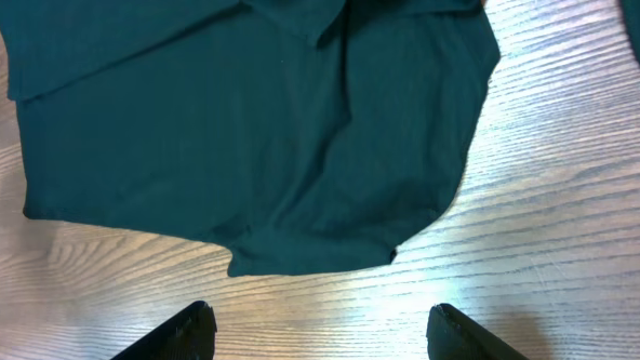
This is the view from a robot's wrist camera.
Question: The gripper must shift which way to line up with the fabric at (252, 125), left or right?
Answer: left

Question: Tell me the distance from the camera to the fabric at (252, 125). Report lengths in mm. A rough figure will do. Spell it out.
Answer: three hundred forty-two millimetres

